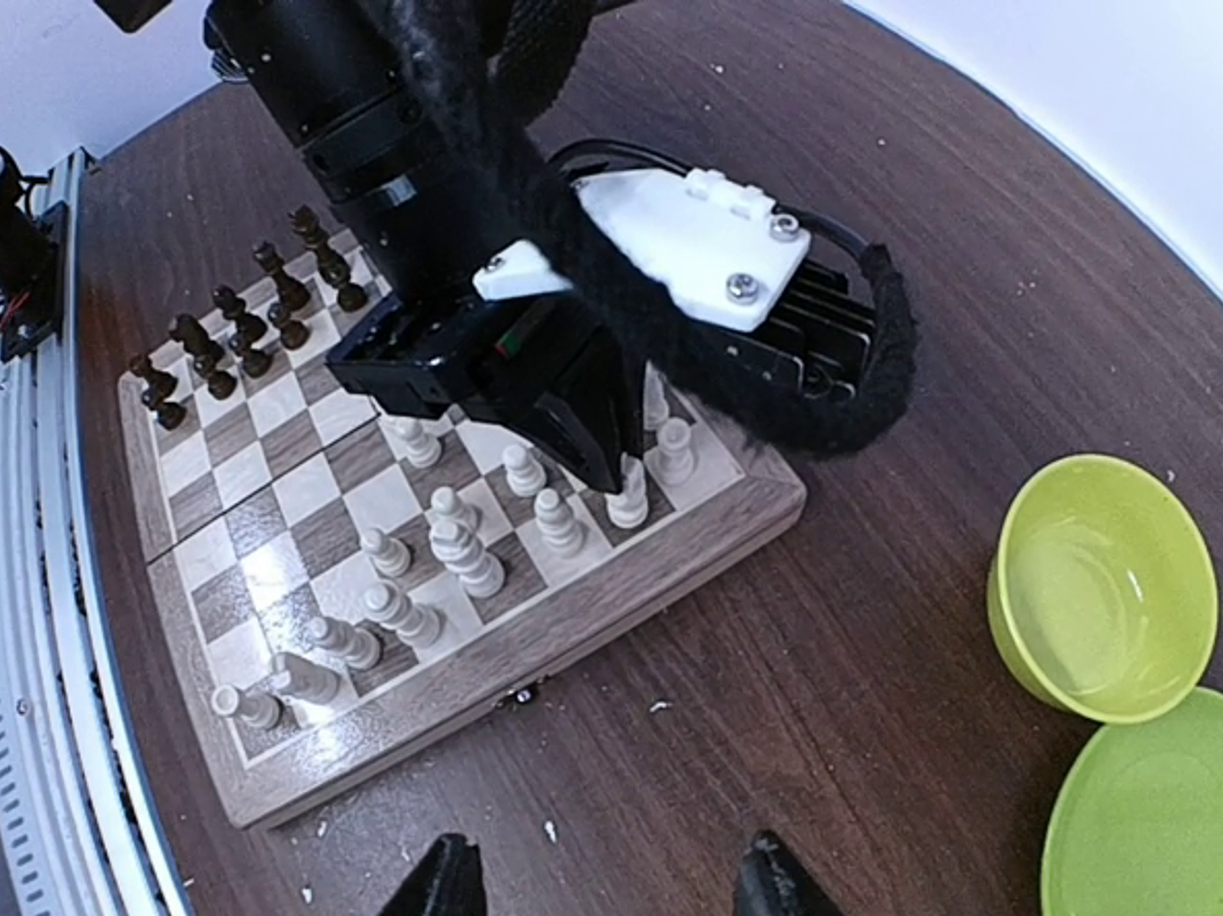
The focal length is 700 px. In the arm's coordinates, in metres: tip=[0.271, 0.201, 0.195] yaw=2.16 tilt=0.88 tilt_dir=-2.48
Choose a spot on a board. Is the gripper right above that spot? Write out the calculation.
Board: pixel (256, 496)
Going straight down, the gripper lands at: (646, 834)
Error right in the picture ≈ -0.182 m
Error up in the picture ≈ 0.147 m
Picture right, in the arm's axes = (cos(yaw), sin(yaw)) = (cos(2.16), sin(2.16)) = (-0.556, 0.831)
Picture up, in the arm's axes = (-sin(yaw), cos(yaw)) = (-0.831, -0.556)
Move = error right × picture right + error up × picture up = -0.182 × (-0.556, 0.831) + 0.147 × (-0.831, -0.556) = (-0.021, -0.233) m
New position = tip + move = (0.271, 0.201) + (-0.021, -0.233) = (0.250, -0.032) m
Distance to move = √((-0.021)² + (-0.233)²) = 0.234 m
Lined up (within 0.02 m)? 0.234 ≥ 0.02, so no
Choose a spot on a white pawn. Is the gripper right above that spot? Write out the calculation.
White pawn: pixel (456, 547)
Going straight down, the gripper lands at: (646, 834)
Error right in the picture ≈ -0.068 m
Error up in the picture ≈ 0.108 m
Picture right, in the arm's axes = (cos(yaw), sin(yaw)) = (cos(2.16), sin(2.16)) = (-0.556, 0.831)
Picture up, in the arm's axes = (-sin(yaw), cos(yaw)) = (-0.831, -0.556)
Move = error right × picture right + error up × picture up = -0.068 × (-0.556, 0.831) + 0.108 × (-0.831, -0.556) = (-0.052, -0.117) m
New position = tip + move = (0.271, 0.201) + (-0.052, -0.117) = (0.219, 0.084) m
Distance to move = √((-0.052)² + (-0.117)²) = 0.128 m
Lined up (within 0.02 m)? 0.128 ≥ 0.02, so no
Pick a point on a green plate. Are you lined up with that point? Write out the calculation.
Green plate: pixel (1145, 836)
Going straight down, the gripper lands at: (646, 834)
Error right in the picture ≈ 0.226 m
Error up in the picture ≈ -0.034 m
Picture right, in the arm's axes = (cos(yaw), sin(yaw)) = (cos(2.16), sin(2.16)) = (-0.556, 0.831)
Picture up, in the arm's axes = (-sin(yaw), cos(yaw)) = (-0.831, -0.556)
Move = error right × picture right + error up × picture up = 0.226 × (-0.556, 0.831) + (-0.034) × (-0.831, -0.556) = (-0.097, 0.207) m
New position = tip + move = (0.271, 0.201) + (-0.097, 0.207) = (0.174, 0.408) m
Distance to move = √((-0.097)² + 0.207²) = 0.229 m
Lined up (within 0.02 m)? 0.229 ≥ 0.02, so no
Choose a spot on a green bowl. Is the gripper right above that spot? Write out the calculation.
Green bowl: pixel (1104, 578)
Going straight down, the gripper lands at: (646, 834)
Error right in the picture ≈ 0.218 m
Error up in the picture ≈ 0.087 m
Picture right, in the arm's axes = (cos(yaw), sin(yaw)) = (cos(2.16), sin(2.16)) = (-0.556, 0.831)
Picture up, in the arm's axes = (-sin(yaw), cos(yaw)) = (-0.831, -0.556)
Move = error right × picture right + error up × picture up = 0.218 × (-0.556, 0.831) + 0.087 × (-0.831, -0.556) = (-0.194, 0.133) m
New position = tip + move = (0.271, 0.201) + (-0.194, 0.133) = (0.077, 0.334) m
Distance to move = √((-0.194)² + 0.133²) = 0.235 m
Lined up (within 0.02 m)? 0.235 ≥ 0.02, so no
